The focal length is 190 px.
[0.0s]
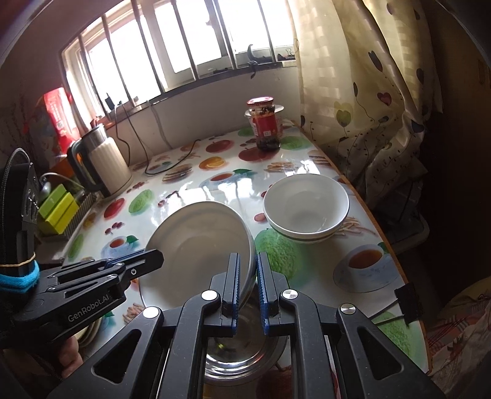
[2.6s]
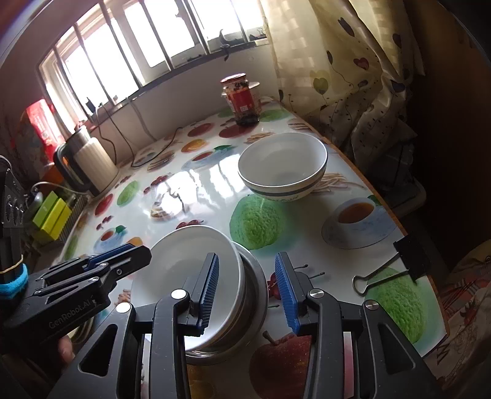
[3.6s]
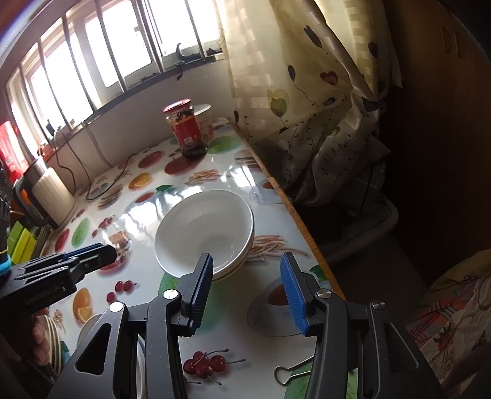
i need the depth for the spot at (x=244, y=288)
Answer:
It's about 19.5 centimeters away.
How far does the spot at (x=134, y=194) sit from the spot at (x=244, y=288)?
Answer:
34.7 centimeters or so.
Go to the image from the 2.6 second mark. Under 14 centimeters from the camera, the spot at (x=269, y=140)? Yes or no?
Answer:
no
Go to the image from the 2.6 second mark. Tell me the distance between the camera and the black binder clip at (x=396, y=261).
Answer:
14.5 centimeters, roughly.
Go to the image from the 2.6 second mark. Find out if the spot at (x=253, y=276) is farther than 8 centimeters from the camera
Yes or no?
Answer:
yes
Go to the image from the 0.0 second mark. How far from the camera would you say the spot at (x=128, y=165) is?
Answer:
Close to 68.4 centimeters.
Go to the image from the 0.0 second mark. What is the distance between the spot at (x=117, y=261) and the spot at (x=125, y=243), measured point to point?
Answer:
Close to 24.8 centimeters.
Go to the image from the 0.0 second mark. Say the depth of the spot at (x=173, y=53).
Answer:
It's 50.5 centimeters away.
